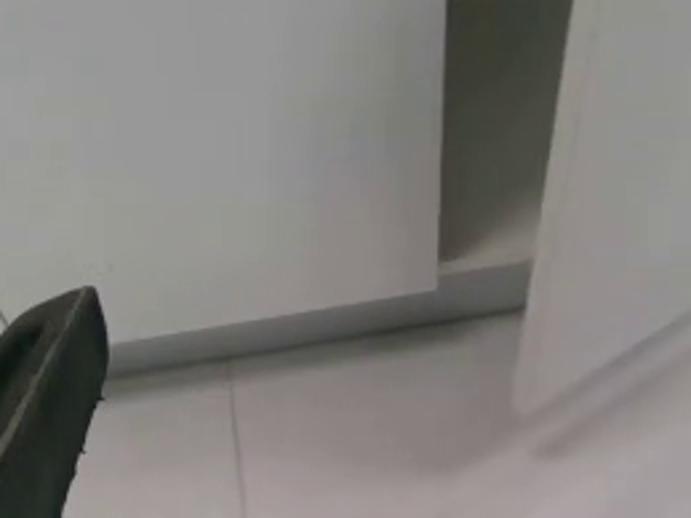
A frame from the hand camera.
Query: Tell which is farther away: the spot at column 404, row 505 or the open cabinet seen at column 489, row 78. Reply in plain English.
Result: Of the spot at column 404, row 505 and the open cabinet seen at column 489, row 78, the camera is farther from the open cabinet seen at column 489, row 78.
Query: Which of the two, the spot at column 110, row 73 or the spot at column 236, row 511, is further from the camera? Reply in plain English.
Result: Seen from the camera, of the spot at column 110, row 73 and the spot at column 236, row 511 the further one is the spot at column 236, row 511.
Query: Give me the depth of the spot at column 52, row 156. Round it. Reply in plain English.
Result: The z-distance from the camera to the spot at column 52, row 156 is 67 centimeters.
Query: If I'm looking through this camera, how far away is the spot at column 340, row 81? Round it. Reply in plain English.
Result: The spot at column 340, row 81 appears at a camera distance of 67 centimeters.
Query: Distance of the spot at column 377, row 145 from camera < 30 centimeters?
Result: no
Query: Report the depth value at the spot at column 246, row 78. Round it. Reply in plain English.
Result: The spot at column 246, row 78 has a depth from the camera of 65 centimeters.
